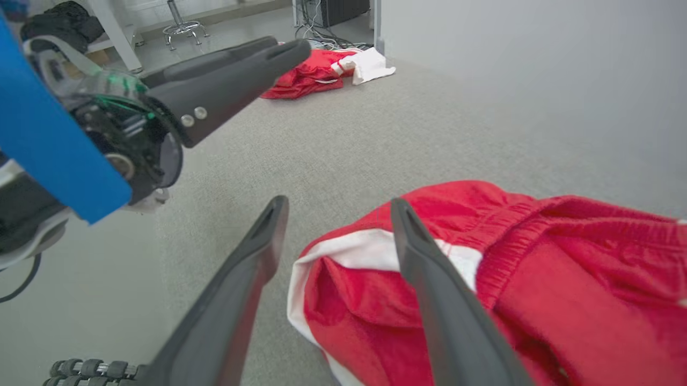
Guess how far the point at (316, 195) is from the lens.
25.3cm
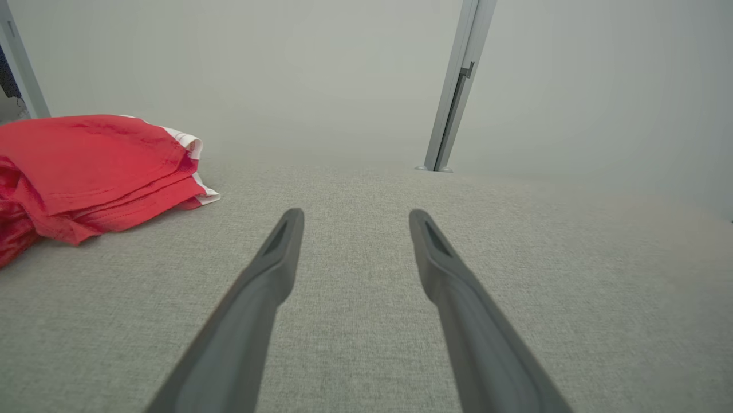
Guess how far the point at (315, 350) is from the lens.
18.1cm
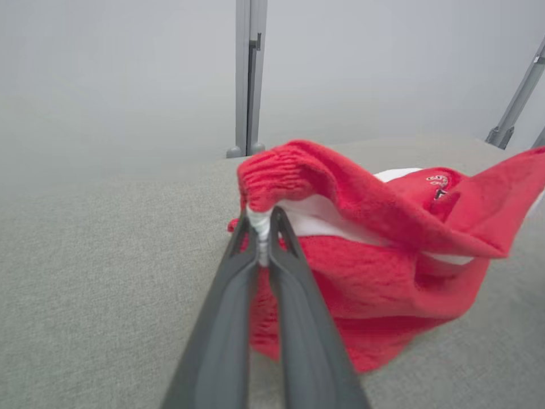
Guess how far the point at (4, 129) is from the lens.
51.2cm
